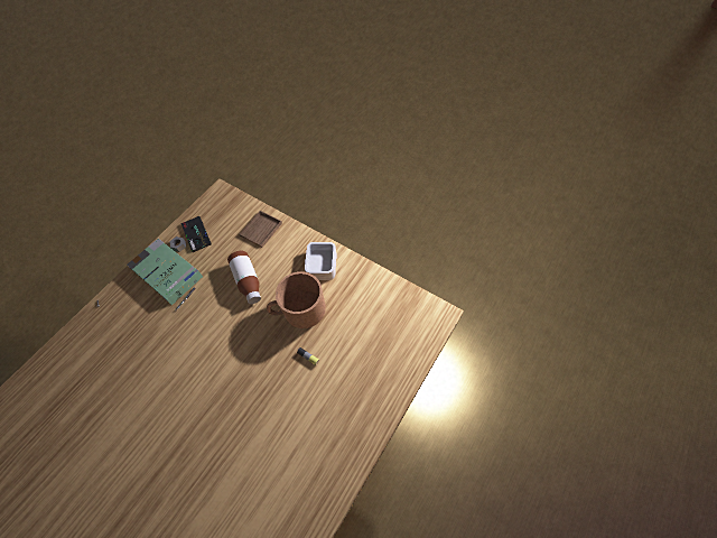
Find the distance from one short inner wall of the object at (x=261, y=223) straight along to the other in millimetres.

81 millimetres

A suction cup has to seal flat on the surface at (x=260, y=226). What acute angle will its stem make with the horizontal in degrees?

90 degrees

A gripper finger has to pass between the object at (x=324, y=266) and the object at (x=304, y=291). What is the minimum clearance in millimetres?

28 millimetres

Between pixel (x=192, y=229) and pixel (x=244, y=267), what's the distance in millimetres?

219 millimetres

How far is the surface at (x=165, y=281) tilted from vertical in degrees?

90 degrees

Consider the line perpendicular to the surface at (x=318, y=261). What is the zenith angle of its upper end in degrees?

0 degrees

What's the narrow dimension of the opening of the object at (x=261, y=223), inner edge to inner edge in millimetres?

65 millimetres

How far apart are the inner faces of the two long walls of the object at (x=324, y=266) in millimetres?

58 millimetres

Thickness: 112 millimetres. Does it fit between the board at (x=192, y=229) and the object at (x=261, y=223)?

nope

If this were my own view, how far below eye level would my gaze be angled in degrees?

60 degrees

